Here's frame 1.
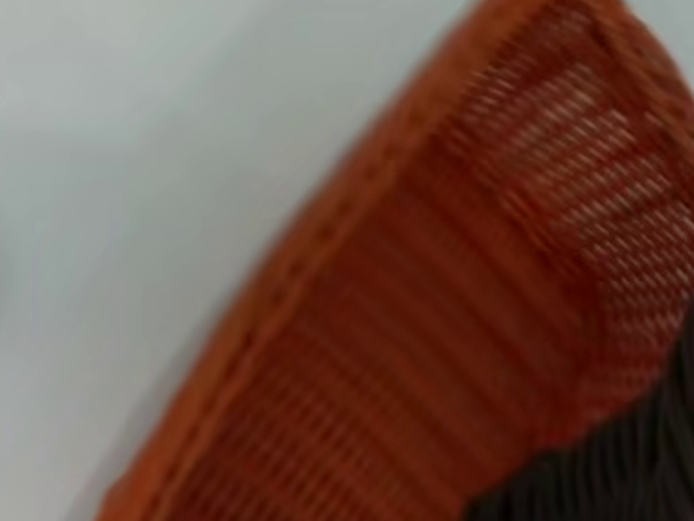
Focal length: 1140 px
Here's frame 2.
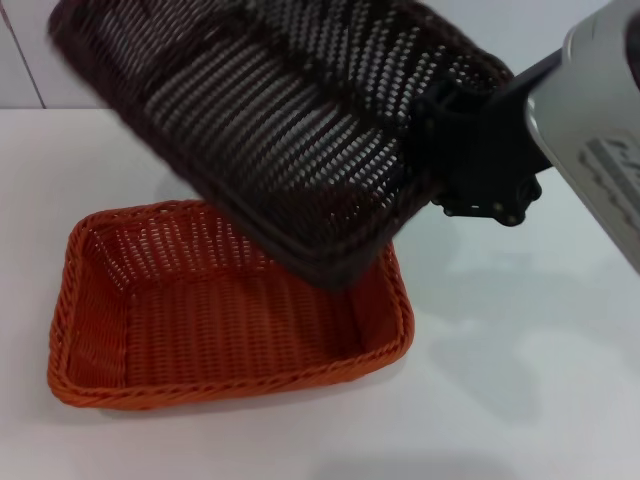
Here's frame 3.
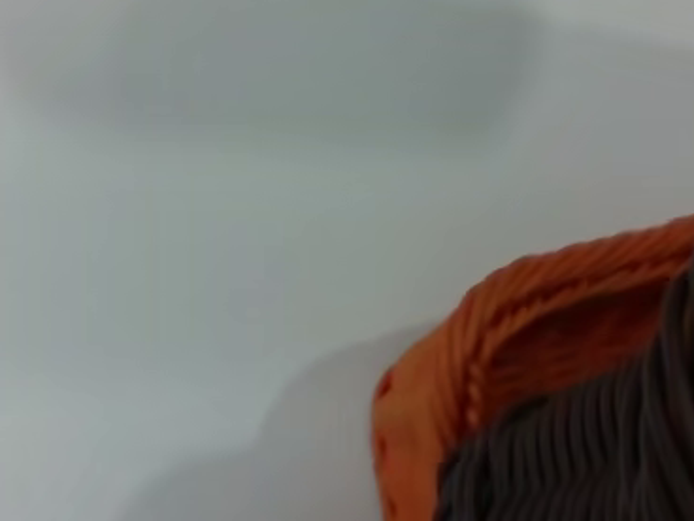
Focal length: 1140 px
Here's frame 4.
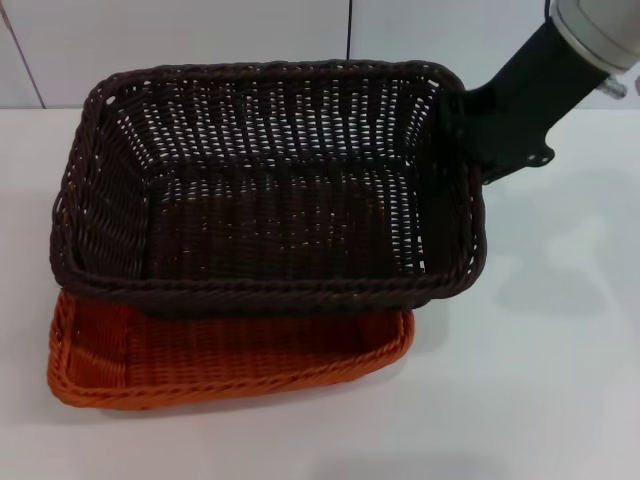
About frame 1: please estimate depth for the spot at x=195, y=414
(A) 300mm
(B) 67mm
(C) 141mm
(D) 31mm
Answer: A
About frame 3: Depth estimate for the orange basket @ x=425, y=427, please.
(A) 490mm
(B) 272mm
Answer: B
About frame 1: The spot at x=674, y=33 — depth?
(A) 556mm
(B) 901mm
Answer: A
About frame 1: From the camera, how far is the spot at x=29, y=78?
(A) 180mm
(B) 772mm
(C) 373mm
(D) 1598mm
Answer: C
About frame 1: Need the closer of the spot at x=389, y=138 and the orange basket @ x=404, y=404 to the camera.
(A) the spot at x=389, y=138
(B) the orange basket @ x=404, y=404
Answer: A
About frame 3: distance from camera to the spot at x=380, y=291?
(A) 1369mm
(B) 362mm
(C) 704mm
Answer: B
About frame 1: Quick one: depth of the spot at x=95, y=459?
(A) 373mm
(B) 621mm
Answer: A
